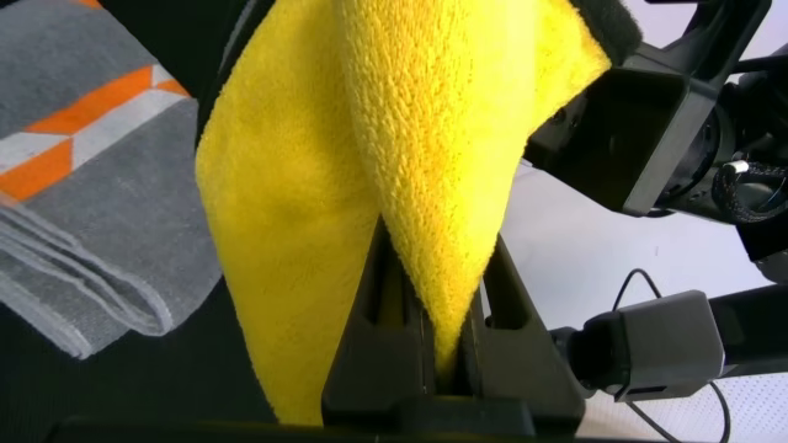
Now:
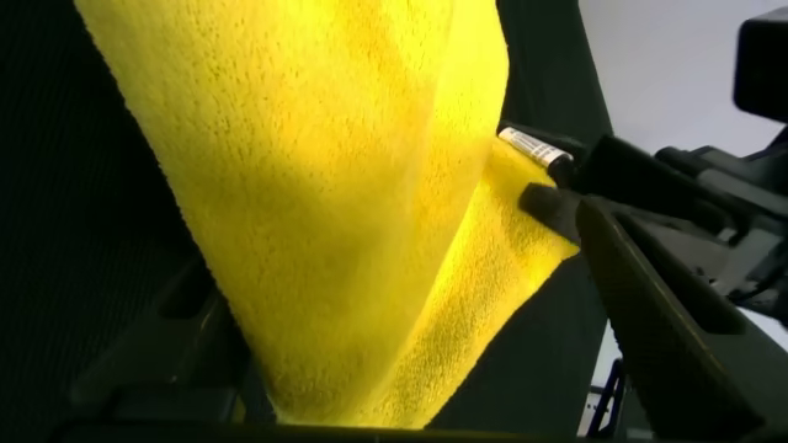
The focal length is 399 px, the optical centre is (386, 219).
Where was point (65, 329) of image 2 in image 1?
out of view
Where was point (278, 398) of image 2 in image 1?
on the gripper
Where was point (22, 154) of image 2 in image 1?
out of view
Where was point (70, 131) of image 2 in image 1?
out of view
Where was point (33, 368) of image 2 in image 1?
out of view
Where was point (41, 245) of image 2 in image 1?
out of view
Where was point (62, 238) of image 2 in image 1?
out of view
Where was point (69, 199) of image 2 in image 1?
out of view
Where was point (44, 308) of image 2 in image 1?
out of view
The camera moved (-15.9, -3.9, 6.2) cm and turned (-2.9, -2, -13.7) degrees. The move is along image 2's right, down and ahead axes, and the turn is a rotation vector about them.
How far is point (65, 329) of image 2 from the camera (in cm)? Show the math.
Match in image 1: out of view, so can't triangulate
Estimated depth ≈ 11.5 cm
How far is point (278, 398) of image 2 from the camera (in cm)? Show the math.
Match in image 1: it moves with the camera, so can't triangulate
Estimated depth ≈ 8.3 cm
